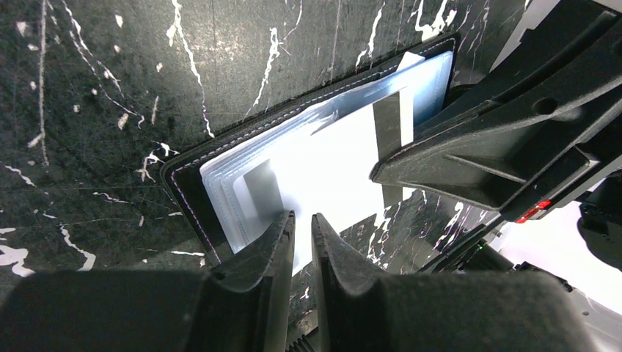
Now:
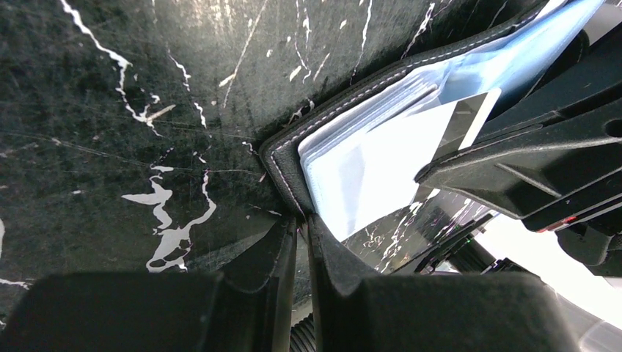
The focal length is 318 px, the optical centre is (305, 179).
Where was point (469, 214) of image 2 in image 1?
[472, 219]
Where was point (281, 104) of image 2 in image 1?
[122, 152]
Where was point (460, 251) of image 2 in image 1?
[474, 260]
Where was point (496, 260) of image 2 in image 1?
[514, 265]
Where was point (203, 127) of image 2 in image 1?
[31, 186]
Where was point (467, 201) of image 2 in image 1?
[460, 205]
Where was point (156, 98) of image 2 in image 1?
out of view
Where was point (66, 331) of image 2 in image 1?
on the gripper
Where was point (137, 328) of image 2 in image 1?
on the gripper
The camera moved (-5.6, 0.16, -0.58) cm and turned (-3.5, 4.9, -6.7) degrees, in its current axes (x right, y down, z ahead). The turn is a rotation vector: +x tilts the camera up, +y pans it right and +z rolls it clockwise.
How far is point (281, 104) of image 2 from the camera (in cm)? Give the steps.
Match in image 1: (122, 152)
Lens distortion: small
Without the rotation = (122, 152) rotated by (3.5, -4.9, 6.7) degrees = (88, 106)
Shift in x = 88 - 281 = -193 px
Pixels from centre = 88 - 305 = -217 px
Depth = (focal length · move right - pixels from centre · move ahead) / shift = (318 · (-5.6) - (-217) · (-0.58)) / (-193) = (-1780.8 - 125.86) / (-193) = -1906.66 / (-193) = 9.9 cm
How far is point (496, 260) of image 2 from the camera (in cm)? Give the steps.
Match in image 1: (514, 265)
Lens distortion: small
Without the rotation = (514, 265) rotated by (3.5, -4.9, 6.7) degrees = (465, 262)
Shift in x = 465 - 496 = -31 px
Pixels from centre = 465 - 305 = 160 px
Depth = (focal length · move right - pixels from centre · move ahead) / shift = (318 · (-5.6) - 160 · (-0.58)) / (-31) = (-1780.8 - (-92.8)) / (-31) = -1688 / (-31) = 54.5 cm
